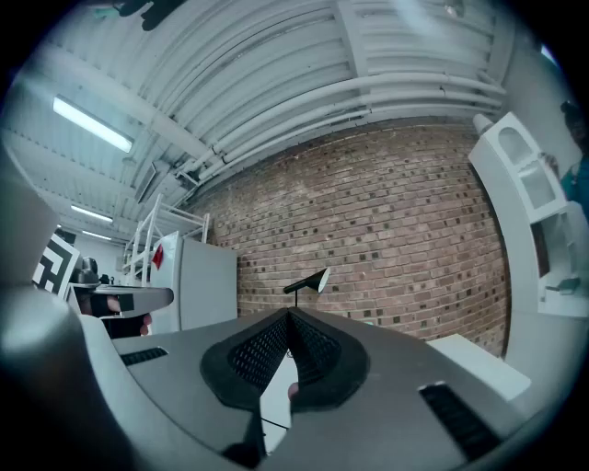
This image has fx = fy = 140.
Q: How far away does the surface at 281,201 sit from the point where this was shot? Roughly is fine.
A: 118 centimetres.
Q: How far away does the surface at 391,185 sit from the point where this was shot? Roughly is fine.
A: 85 centimetres.
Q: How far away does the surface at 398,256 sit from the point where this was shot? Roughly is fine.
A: 75 centimetres.
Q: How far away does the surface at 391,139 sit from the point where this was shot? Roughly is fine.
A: 91 centimetres.
